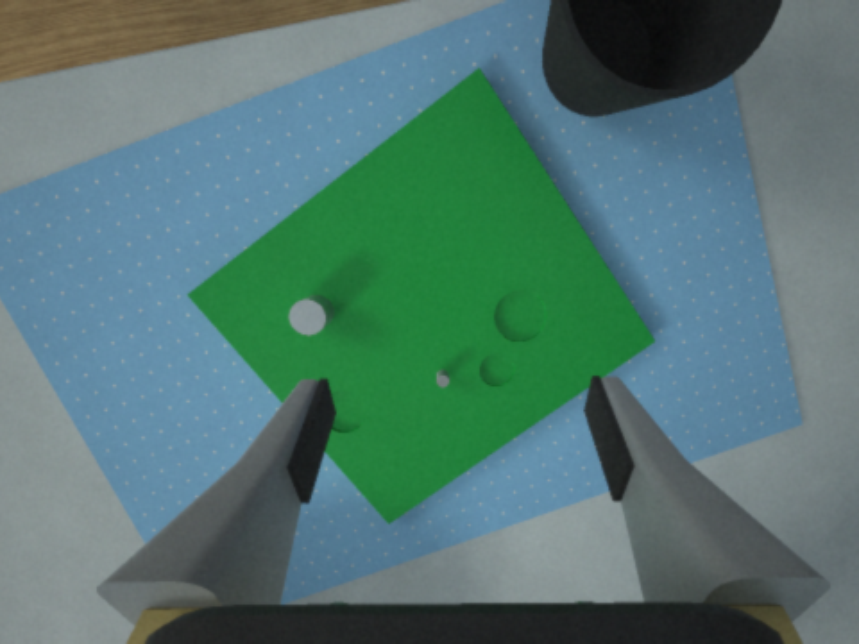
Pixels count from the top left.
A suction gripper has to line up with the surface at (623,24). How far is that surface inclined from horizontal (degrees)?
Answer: 0°.
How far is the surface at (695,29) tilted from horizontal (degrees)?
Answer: 80°.
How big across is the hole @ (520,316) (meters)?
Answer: 0.033 m.
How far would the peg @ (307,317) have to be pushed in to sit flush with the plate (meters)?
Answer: 0.020 m.
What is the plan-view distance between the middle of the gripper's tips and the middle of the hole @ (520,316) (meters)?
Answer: 0.045 m.
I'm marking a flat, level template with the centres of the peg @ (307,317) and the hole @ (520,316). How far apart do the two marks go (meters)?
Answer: 0.123 m.
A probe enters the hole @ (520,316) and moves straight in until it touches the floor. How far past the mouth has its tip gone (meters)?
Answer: 0.004 m.
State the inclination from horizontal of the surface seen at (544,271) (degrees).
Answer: 0°.
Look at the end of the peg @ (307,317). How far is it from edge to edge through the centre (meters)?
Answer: 0.020 m.
